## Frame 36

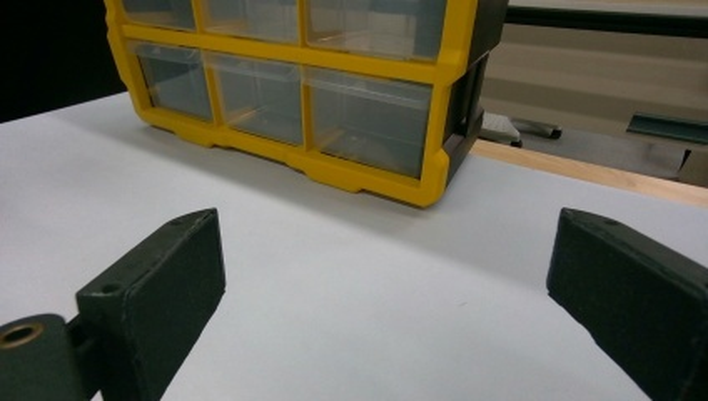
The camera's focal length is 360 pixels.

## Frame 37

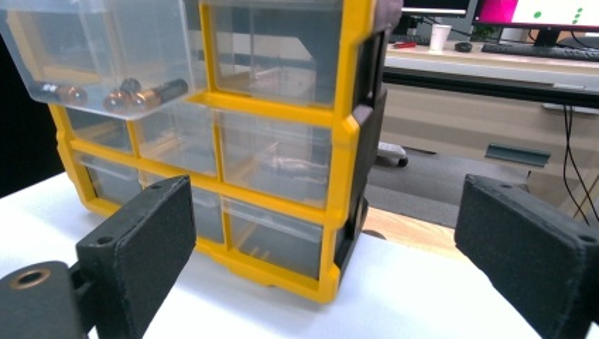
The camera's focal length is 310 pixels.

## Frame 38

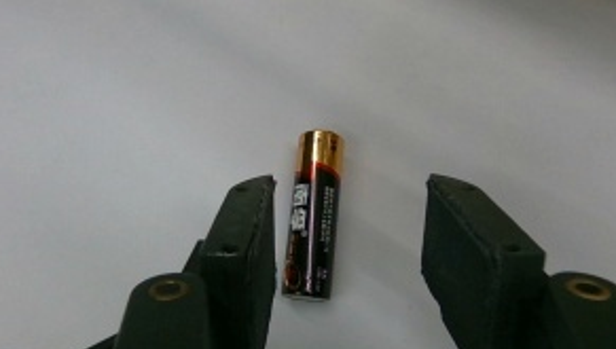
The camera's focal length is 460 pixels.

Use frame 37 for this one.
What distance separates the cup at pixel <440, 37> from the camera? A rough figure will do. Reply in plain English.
I'd estimate 123 centimetres.
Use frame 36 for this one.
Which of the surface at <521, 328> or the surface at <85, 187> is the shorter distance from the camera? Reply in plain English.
Looks like the surface at <521, 328>.
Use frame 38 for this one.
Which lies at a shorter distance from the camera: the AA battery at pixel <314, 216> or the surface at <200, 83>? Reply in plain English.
The AA battery at pixel <314, 216>, it seems.
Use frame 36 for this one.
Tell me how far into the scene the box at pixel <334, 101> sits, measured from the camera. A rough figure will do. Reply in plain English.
I'd say 31 centimetres.
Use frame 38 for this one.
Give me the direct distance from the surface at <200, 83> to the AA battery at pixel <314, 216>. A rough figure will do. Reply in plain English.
Approximately 7 centimetres.
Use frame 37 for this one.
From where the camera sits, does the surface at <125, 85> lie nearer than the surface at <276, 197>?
Yes
